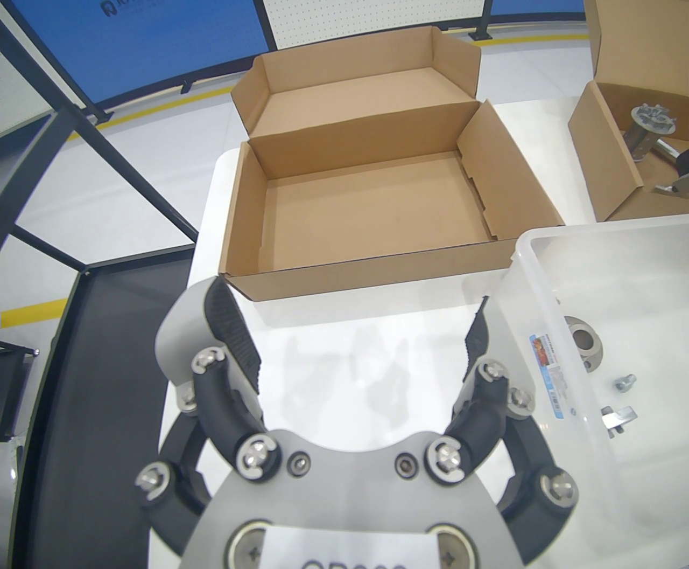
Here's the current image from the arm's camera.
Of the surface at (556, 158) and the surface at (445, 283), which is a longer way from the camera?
surface at (556, 158)

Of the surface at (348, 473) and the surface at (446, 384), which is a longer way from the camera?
surface at (446, 384)

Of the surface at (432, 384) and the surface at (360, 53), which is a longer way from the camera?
surface at (360, 53)

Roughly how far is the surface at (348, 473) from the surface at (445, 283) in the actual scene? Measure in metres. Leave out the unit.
0.256

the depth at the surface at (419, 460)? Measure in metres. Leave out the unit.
0.061

